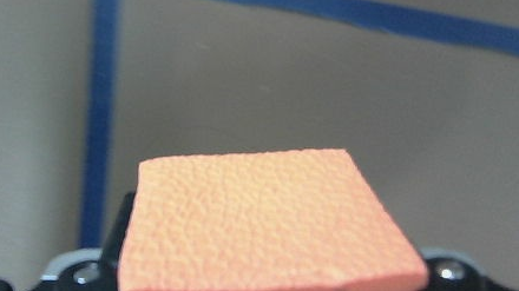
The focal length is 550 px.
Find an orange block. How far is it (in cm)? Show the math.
Pixel: (264, 260)
Opposite edges: (120, 260), (421, 260)
Size in pixels = 421 - 120 = 301 px
True size ≈ 5.9 cm
Depth = focal length · true size / size in pixels = 550 · 5.9 / 301 = 10.8 cm
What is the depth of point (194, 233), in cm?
11.7
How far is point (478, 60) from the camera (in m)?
0.198
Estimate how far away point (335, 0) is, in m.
0.195
